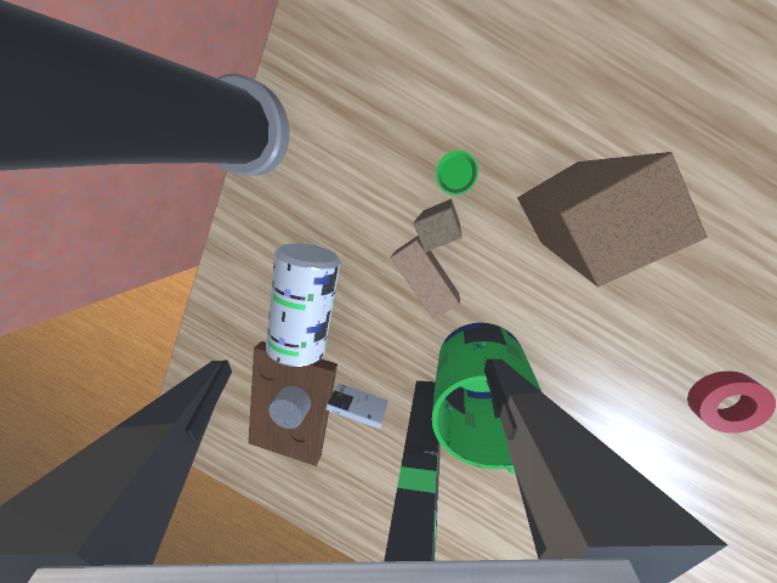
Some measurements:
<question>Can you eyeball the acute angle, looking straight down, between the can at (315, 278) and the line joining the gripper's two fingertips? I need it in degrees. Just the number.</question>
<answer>77</answer>
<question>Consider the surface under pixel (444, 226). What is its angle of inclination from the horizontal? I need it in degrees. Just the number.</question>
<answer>0</answer>
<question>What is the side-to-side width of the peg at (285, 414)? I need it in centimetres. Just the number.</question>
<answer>4.4</answer>
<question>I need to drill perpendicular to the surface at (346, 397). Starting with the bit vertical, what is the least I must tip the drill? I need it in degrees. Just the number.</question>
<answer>90</answer>
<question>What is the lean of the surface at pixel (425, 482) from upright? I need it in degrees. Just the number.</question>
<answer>0</answer>
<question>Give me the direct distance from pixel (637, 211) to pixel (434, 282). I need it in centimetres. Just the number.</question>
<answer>17.0</answer>
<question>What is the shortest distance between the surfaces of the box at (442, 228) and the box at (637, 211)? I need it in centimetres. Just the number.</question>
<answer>5.7</answer>
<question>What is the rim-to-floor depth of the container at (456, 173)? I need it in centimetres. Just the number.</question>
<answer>1.9</answer>
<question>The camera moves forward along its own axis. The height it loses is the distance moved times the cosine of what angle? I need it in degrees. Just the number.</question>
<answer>23</answer>
